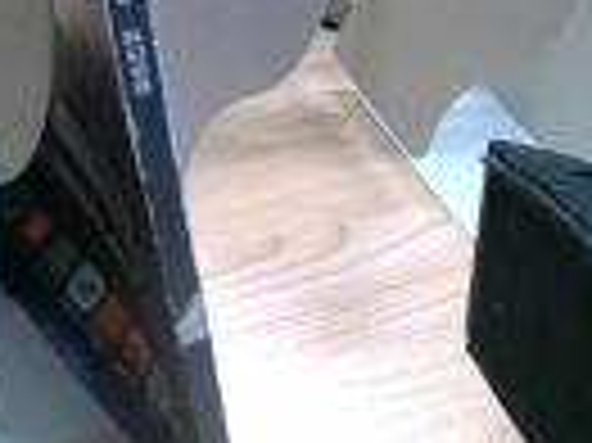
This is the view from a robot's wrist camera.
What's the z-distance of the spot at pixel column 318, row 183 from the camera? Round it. 42 centimetres
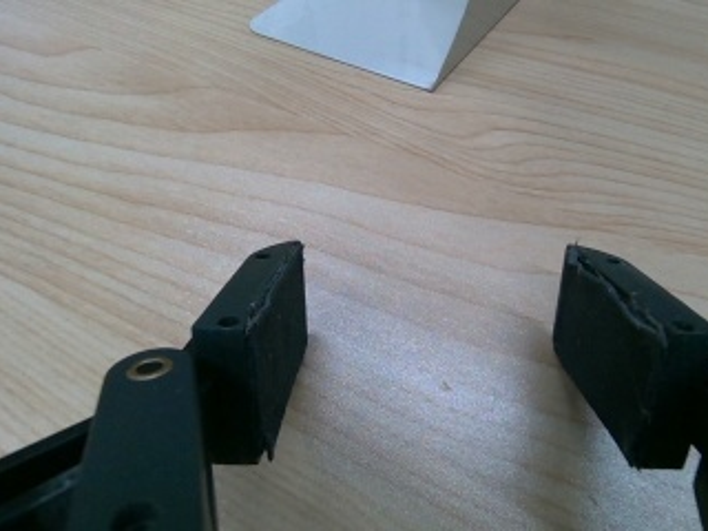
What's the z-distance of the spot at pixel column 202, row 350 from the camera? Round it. 7 centimetres
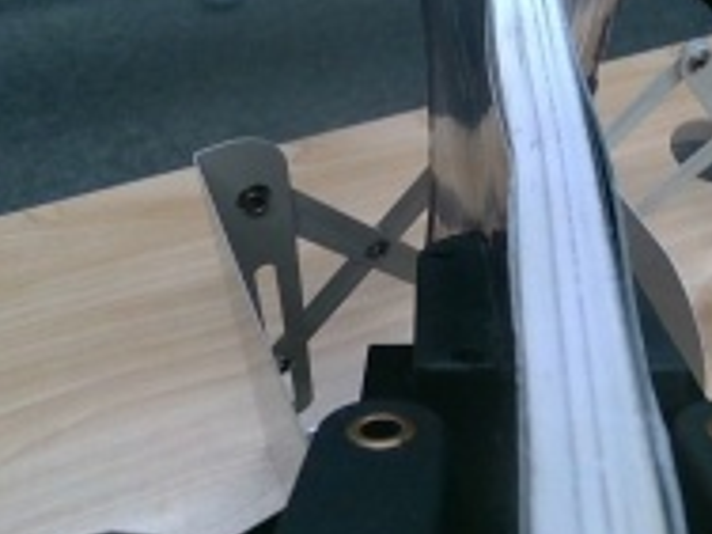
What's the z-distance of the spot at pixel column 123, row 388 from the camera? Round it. 36 centimetres
